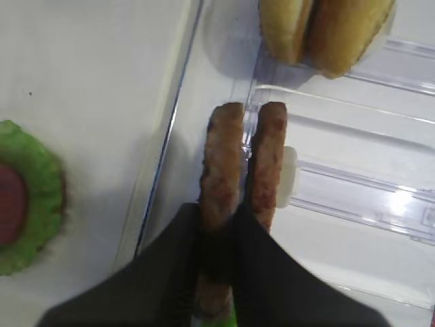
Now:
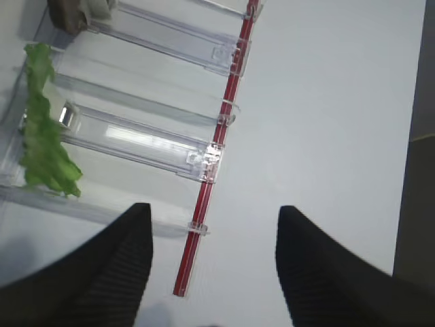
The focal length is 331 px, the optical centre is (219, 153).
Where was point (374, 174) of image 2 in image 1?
out of view
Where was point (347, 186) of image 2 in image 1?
out of view
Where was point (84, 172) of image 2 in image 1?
out of view
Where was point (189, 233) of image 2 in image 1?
out of view
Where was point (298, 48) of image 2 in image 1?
out of view
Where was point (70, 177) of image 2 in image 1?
out of view
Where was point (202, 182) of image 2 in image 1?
out of view
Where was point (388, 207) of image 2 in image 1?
out of view
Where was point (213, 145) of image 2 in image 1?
out of view
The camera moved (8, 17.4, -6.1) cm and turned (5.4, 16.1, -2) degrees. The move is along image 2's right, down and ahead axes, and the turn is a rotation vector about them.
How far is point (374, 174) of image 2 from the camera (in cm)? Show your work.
Same point in image 1: out of view, so can't triangulate
Estimated depth ≈ 34.8 cm
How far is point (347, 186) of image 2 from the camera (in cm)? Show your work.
Same point in image 1: out of view, so can't triangulate
Estimated depth ≈ 34.0 cm
